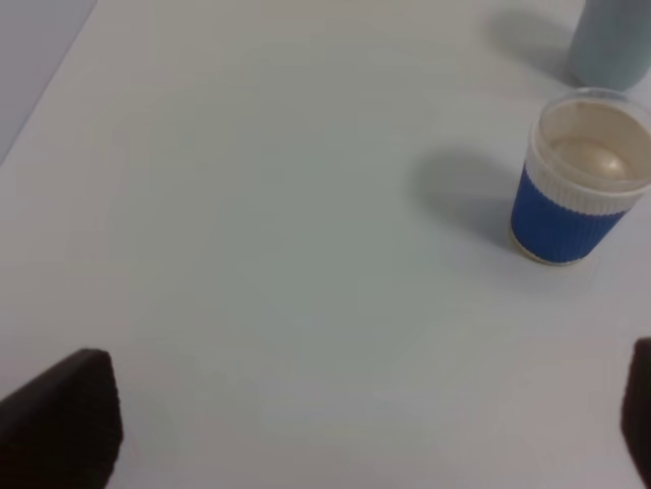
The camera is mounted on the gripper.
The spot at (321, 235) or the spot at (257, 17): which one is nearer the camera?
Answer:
the spot at (321, 235)
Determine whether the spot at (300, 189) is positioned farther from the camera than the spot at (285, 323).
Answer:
yes
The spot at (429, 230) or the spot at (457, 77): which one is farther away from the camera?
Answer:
the spot at (457, 77)
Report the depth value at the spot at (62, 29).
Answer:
46.7 cm
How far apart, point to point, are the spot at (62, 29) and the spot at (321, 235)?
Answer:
27.1 cm
